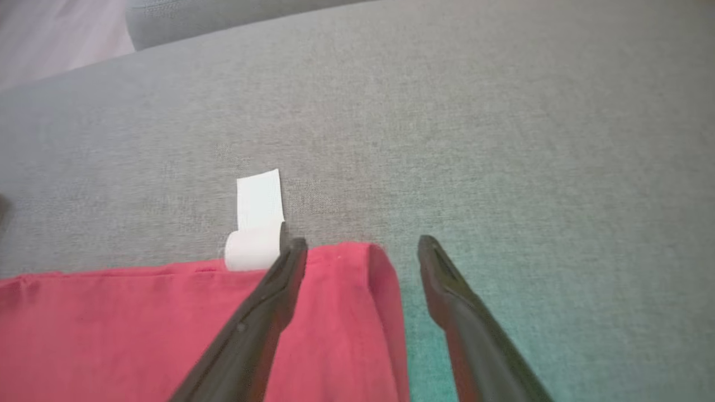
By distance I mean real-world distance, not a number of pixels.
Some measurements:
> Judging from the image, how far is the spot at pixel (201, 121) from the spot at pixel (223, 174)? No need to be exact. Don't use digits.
five centimetres
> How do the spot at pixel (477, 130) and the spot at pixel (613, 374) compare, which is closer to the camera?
the spot at pixel (613, 374)
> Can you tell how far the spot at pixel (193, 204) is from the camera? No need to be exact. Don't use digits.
sixteen centimetres
